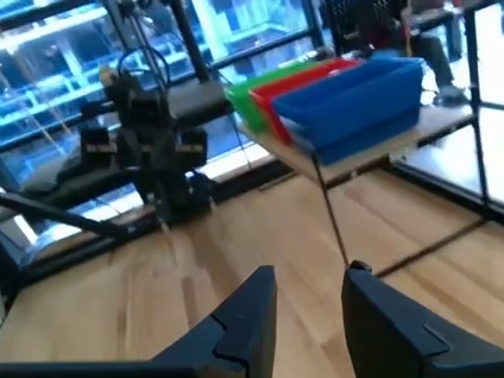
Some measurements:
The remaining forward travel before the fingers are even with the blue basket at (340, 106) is 31 cm.
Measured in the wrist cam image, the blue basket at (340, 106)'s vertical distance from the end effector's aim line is 2 cm up.
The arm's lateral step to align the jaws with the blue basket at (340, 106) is 5 cm right.
